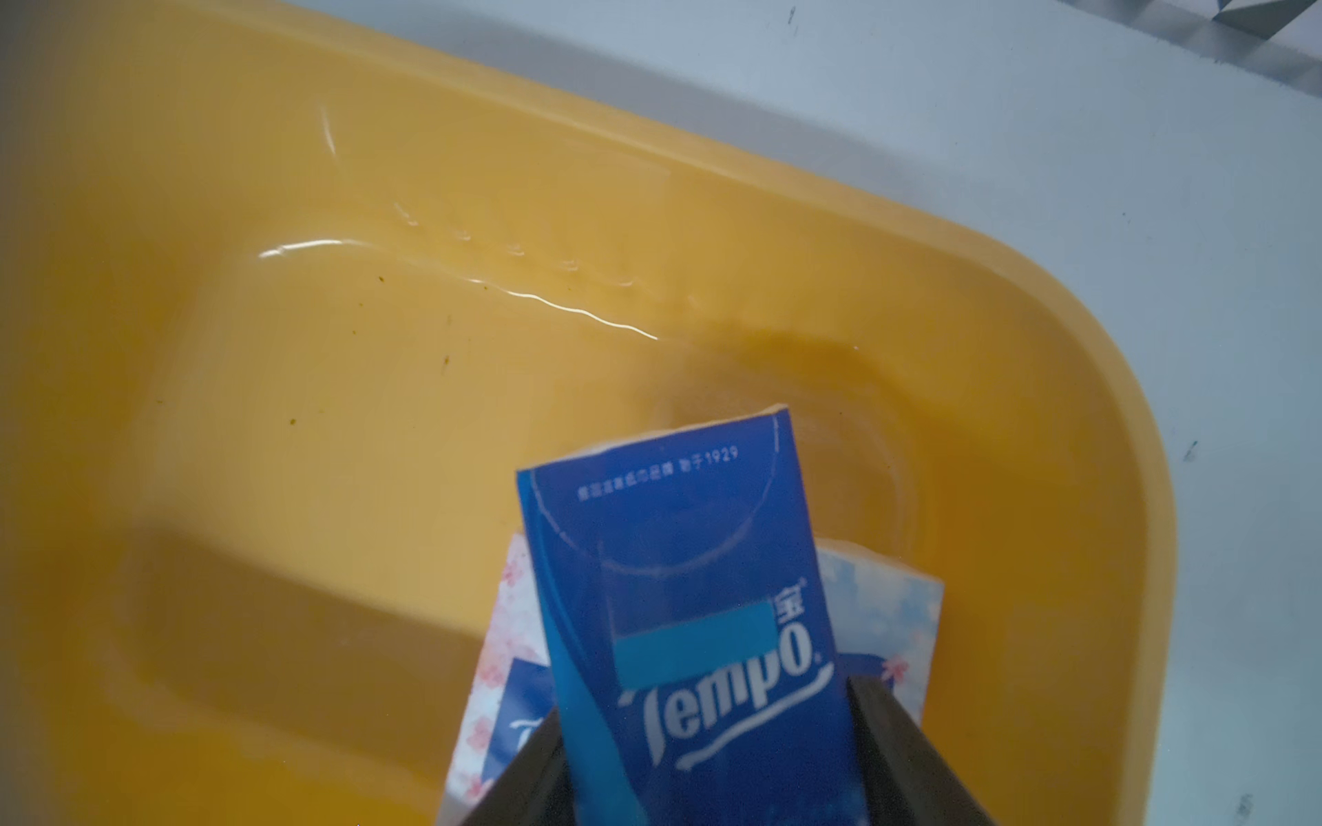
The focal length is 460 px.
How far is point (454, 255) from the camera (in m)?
0.144
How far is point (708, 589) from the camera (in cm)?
7.5
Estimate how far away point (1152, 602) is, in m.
0.085
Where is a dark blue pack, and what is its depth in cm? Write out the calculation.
Location: (699, 683)
Endpoints: (551, 664), (827, 615)
Apparent span = √((827 − 551)² + (664 − 615)²) = 280 px
Real span ≈ 4.5 cm
Depth = focal length × real span / apparent span = 460 × 4.5 / 280 = 7.4 cm
